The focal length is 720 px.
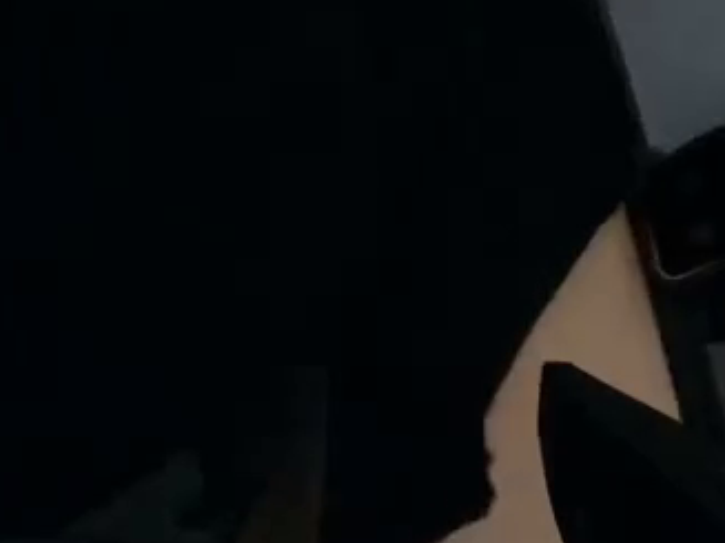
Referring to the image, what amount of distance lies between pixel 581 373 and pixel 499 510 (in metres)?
0.130

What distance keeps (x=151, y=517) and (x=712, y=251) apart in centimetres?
22.8

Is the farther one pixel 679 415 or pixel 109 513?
pixel 679 415

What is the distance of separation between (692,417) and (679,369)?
0.058 ft

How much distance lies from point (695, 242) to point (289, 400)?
0.203 m

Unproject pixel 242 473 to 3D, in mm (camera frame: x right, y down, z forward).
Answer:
(-12, 20, 70)

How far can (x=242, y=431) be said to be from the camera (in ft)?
0.263

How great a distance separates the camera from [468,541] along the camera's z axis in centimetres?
20.9

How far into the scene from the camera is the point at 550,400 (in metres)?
0.098

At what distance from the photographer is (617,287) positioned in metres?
0.261

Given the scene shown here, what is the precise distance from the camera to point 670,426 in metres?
0.083

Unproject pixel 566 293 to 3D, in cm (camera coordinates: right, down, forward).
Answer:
(7.2, 0.8, 25.2)

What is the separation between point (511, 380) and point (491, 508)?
1.64 inches

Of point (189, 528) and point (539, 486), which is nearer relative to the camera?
point (189, 528)

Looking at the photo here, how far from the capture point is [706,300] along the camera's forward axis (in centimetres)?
26.1

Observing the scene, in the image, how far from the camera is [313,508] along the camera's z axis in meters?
0.094

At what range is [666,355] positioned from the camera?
0.849ft

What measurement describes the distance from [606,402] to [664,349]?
0.188 m

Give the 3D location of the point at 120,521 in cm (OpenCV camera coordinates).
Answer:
(-2.0, 2.1, 6.0)

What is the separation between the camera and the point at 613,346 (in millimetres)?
251
